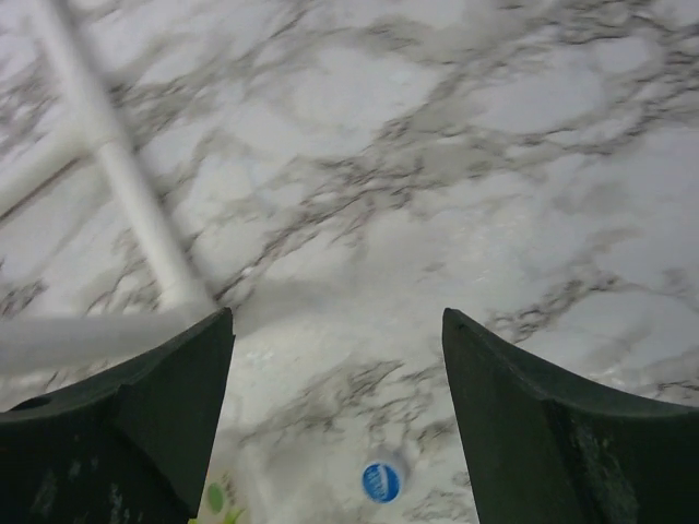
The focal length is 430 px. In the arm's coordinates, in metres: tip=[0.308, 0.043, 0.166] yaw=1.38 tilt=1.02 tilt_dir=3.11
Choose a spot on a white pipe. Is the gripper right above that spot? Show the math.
White pipe: at (61, 146)
Going straight down, the gripper lands at: (403, 320)
Offset right in the image ≈ -0.262 m
Offset up in the image ≈ 0.142 m
Image right, in the arm's axes = (cos(yaw), sin(yaw)) = (cos(1.38), sin(1.38)) = (0.190, 0.982)
Image up, in the arm's axes = (-sin(yaw), cos(yaw)) = (-0.982, 0.190)
Move = offset right × image right + offset up × image up = -0.262 × (0.190, 0.982) + 0.142 × (-0.982, 0.190) = (-0.189, -0.230) m
Goal = tip + move = (0.308, 0.043) + (-0.189, -0.230) = (0.119, -0.187) m
Distance to move = √((-0.189)² + (-0.230)²) = 0.298 m
Lined up (within 0.02 m)? 0.298 ≥ 0.02, so no
